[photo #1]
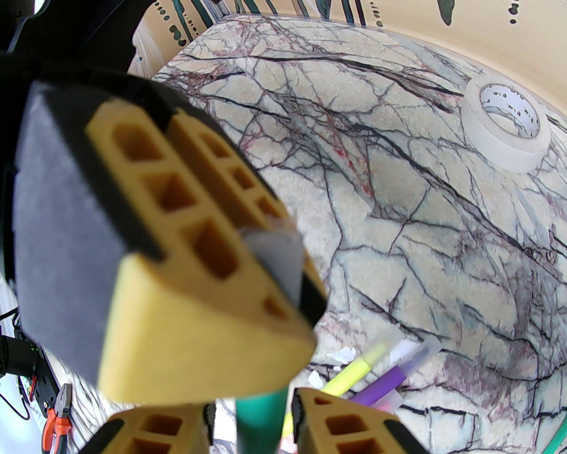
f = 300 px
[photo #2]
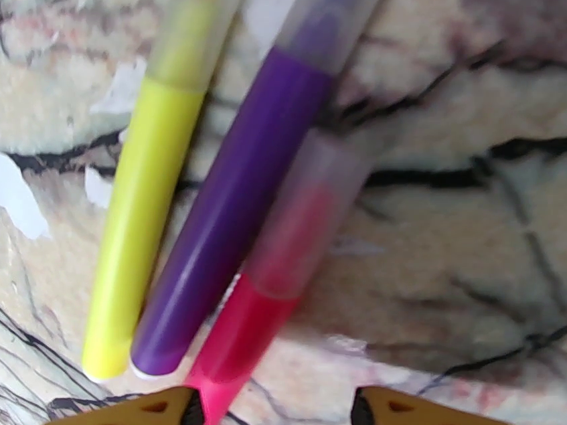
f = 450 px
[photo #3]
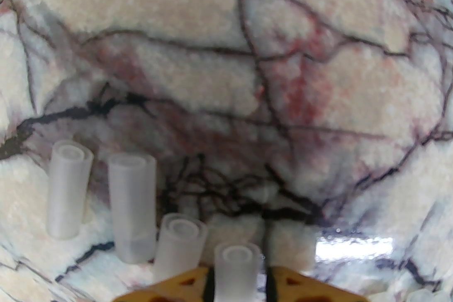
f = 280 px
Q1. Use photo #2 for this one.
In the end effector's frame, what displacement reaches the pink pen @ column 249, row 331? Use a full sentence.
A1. I can touch the pink pen @ column 249, row 331 with my fingertips by moving 0.9 centimeters left, 0.3 centimeters up and 1.0 centimeters forward.

